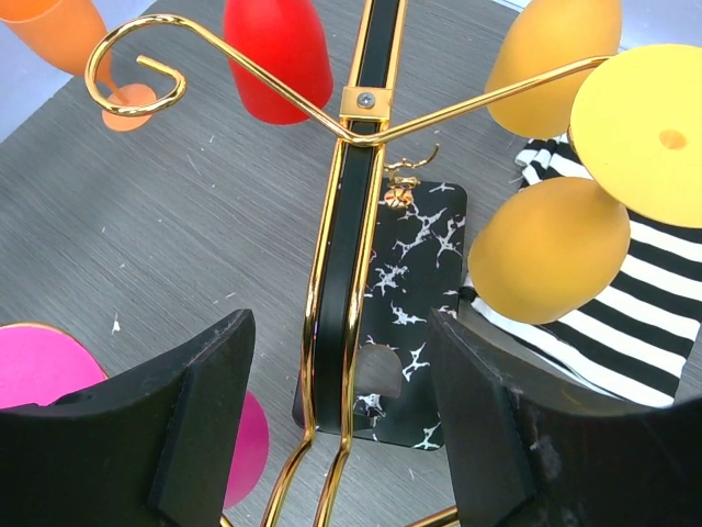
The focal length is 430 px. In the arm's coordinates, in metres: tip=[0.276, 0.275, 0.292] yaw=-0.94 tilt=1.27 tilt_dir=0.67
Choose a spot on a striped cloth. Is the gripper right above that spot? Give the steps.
Striped cloth: pixel (625, 345)
Spot straight below the gripper: (338, 320)
Error right in the picture: about 0.231 m
Error up in the picture: about 0.044 m (measured parallel to the ground, though from here the point appears below the landing spot)
Picture right, in the arm's axes = (cos(yaw), sin(yaw)) = (cos(-0.94), sin(-0.94)) = (0.590, -0.808)
Picture up, in the arm's axes = (-sin(yaw), cos(yaw)) = (0.808, 0.590)
Move = error right * picture right + error up * picture up = 0.231 * (0.590, -0.808) + 0.044 * (0.808, 0.590) = (0.172, -0.161) m
Target = tip + move = (0.276, 0.275) + (0.172, -0.161) = (0.448, 0.114) m
Distance to move = sqrt(0.172^2 + (-0.161)^2) = 0.236 m
Lined up (within 0.02 m)? 0.236 >= 0.02, so no
